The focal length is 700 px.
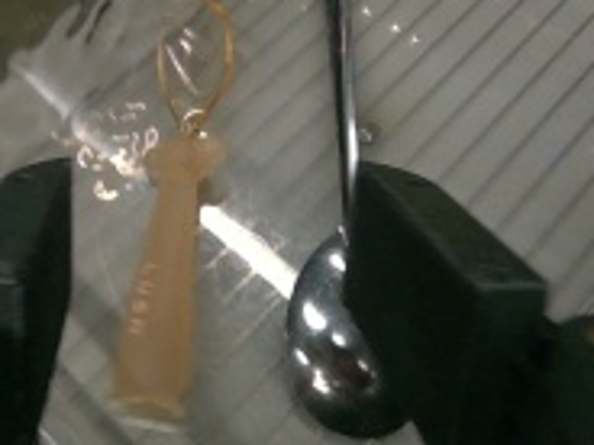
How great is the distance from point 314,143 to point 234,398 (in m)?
0.081

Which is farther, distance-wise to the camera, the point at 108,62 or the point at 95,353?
the point at 108,62

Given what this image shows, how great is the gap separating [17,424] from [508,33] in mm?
215

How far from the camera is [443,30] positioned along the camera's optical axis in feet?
0.801

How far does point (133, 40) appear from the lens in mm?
226

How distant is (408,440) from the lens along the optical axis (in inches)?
7.40

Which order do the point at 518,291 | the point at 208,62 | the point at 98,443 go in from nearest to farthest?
the point at 518,291, the point at 98,443, the point at 208,62

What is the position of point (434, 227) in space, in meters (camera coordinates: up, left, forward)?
(0.000, -0.015, 0.088)

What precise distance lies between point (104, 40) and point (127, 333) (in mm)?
96

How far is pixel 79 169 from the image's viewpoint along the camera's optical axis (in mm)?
213

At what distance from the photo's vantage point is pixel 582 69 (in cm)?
24.0

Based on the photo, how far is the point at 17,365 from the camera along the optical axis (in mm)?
70

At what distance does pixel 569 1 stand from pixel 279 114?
10.6cm

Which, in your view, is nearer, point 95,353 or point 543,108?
point 95,353

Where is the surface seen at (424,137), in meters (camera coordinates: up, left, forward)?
(0.027, -0.037, 0.226)

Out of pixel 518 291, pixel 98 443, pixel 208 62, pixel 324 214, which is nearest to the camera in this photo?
pixel 518 291

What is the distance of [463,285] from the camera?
79 mm

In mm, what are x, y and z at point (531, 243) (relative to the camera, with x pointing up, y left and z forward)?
(-5, -62, 213)

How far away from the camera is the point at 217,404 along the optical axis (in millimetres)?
187

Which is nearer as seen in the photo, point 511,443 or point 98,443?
point 511,443

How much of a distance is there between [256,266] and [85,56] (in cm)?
8.9

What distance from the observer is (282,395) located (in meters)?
0.190

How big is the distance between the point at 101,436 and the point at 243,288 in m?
0.055
